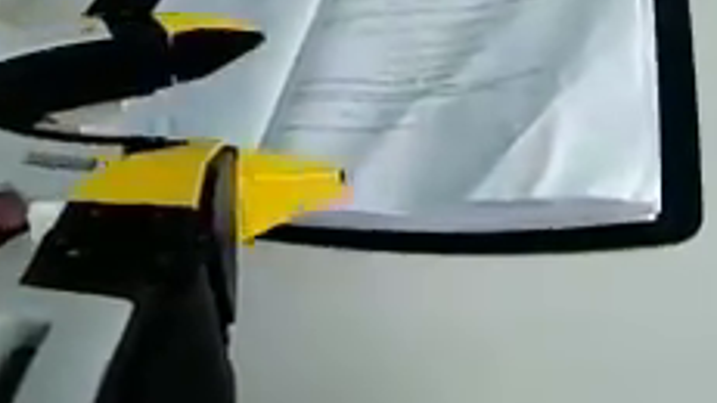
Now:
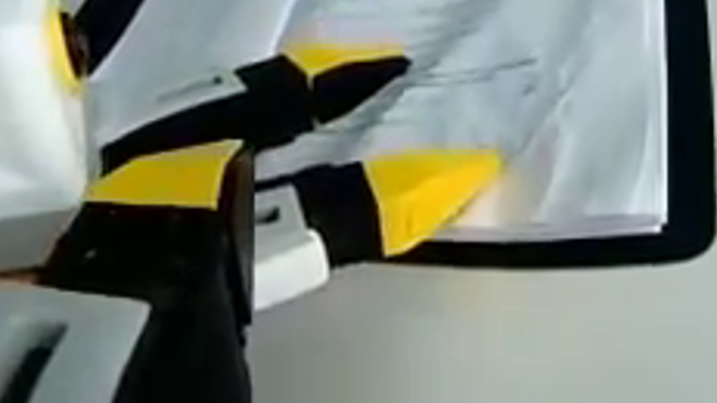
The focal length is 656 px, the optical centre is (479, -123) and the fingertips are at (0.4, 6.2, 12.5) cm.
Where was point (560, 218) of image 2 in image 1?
[559, 208]
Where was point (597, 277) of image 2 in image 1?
[597, 259]
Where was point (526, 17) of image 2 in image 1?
[528, 37]
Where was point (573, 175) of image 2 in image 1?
[570, 171]
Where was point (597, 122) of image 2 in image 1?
[593, 124]
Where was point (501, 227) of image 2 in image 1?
[509, 217]
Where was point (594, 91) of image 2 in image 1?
[590, 98]
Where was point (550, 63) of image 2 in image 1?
[550, 74]
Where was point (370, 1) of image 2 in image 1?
[382, 18]
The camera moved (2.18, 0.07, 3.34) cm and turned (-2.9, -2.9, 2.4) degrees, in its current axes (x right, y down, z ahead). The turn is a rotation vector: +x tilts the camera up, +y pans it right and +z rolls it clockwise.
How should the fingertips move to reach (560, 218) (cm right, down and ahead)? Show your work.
In image 1: (559, 208)
Lens distortion: large, but it mostly cancels out here
Without the rotation = (559, 208) rotated by (2.9, 2.9, -2.4) degrees = (604, 166)
Shift in y = 166 − 218 = -52 px
Pixels from centre = 166 − (-123) = 289 px
Depth = (focal length × move down − pixels from centre × move ahead) / shift = (656 × 0.07 − 289 × 3.34) / (-52) = (45.92 − 965.26) / (-52) = -919.34 / (-52) = 17.7 cm
Right of the camera ≈ 2.4 cm
Down from the camera ≈ 10.2 cm
Offset = (right, down, depth) − fingertips = (2.4, 10.2, 17.7) − (0.4, 6.2, 12.5) = (2.0, 4.0, 5.2) cm
Between the fingers? no
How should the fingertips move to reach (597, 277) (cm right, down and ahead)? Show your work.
In image 1: (597, 259)
Lens distortion: large, but it mostly cancels out here
Without the rotation = (597, 259) rotated by (2.9, 2.9, -2.4) degrees = (643, 214)
Shift in y = 214 − 277 = -63 px
Pixels from centre = 214 − (-123) = 337 px
Depth = (focal length × move down − pixels from centre × move ahead) / shift = (656 × 0.07 − 337 × 3.34) / (-63) = (45.92 − 1125.58) / (-63) = -1079.66 / (-63) = 17.1 cm
Right of the camera ≈ 3.6 cm
Down from the camera ≈ 12.2 cm
Offset = (right, down, depth) − fingertips = (3.6, 12.2, 17.1) − (0.4, 6.2, 12.5) = (3.2, 6.0, 4.6) cm
Between the fingers? no
